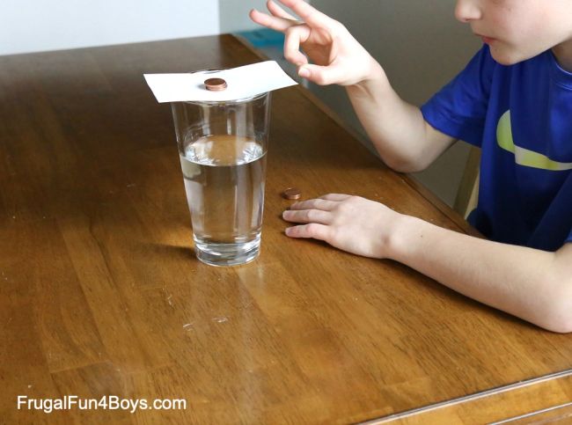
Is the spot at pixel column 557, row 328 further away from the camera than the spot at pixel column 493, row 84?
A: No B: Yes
A

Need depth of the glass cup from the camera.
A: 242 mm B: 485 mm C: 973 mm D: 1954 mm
C

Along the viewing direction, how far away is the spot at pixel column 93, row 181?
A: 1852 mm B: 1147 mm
B

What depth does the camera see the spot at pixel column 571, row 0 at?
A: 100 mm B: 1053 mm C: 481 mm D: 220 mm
B

